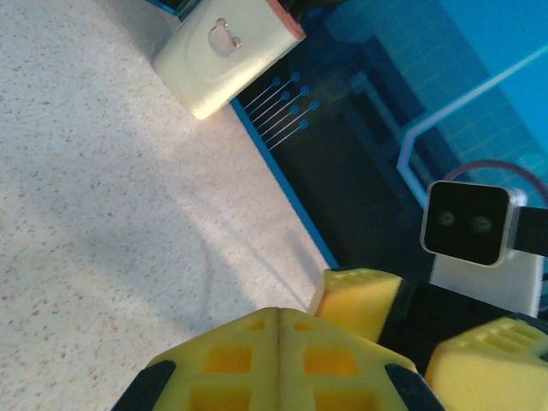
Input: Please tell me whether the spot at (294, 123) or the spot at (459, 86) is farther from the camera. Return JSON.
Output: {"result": "spot at (294, 123)"}
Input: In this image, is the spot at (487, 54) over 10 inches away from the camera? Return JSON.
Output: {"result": true}
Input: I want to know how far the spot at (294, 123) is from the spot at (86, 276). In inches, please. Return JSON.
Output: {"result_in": 21.1}
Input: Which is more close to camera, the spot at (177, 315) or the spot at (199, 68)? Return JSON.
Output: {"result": "spot at (177, 315)"}
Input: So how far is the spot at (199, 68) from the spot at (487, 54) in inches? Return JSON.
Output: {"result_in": 18.7}
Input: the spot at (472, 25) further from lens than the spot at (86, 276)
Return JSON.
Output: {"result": true}
